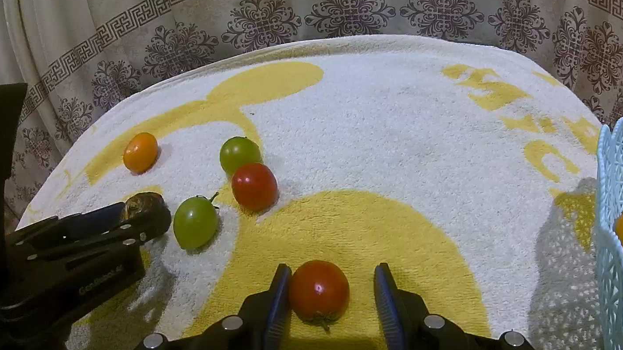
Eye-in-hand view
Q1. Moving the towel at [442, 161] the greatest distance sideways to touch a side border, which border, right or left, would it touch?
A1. left

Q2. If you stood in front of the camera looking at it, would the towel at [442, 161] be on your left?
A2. yes

